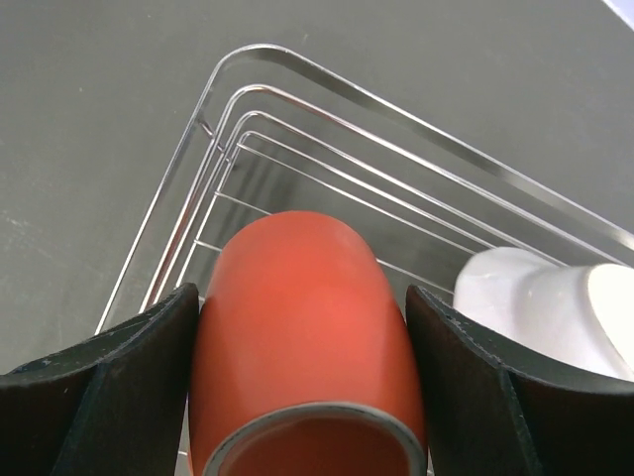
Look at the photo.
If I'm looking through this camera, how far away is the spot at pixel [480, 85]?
28.3 cm
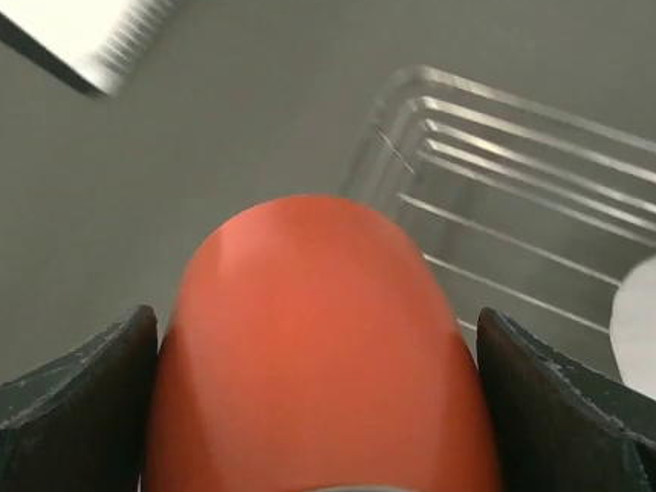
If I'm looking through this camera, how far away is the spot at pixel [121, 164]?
47.8 cm
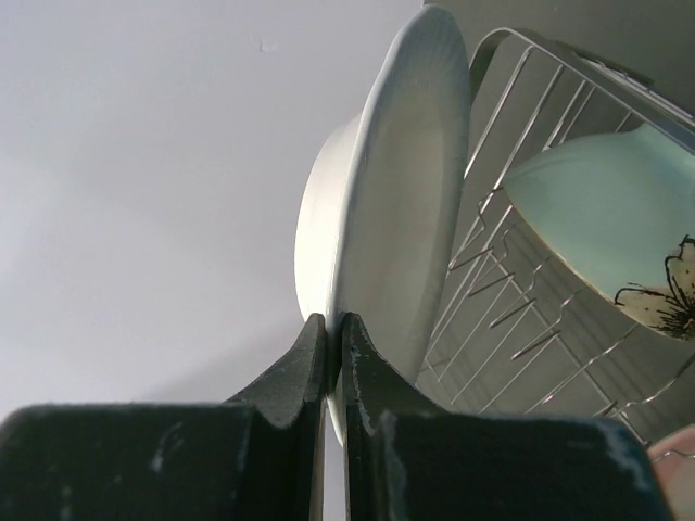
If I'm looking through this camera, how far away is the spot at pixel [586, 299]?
33.2 cm
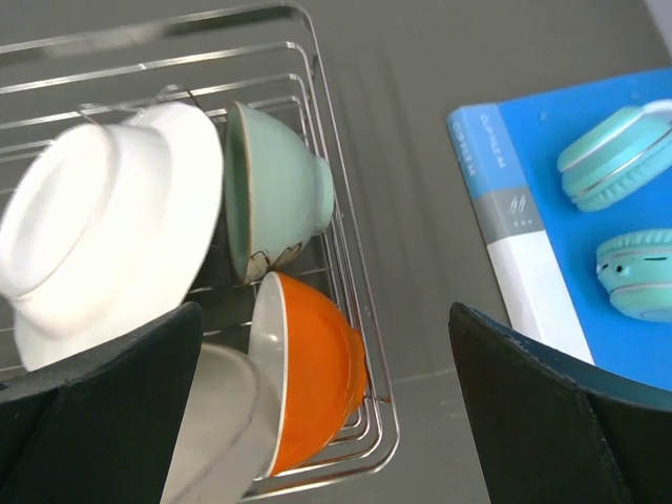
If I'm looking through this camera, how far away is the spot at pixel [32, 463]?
6.5 cm
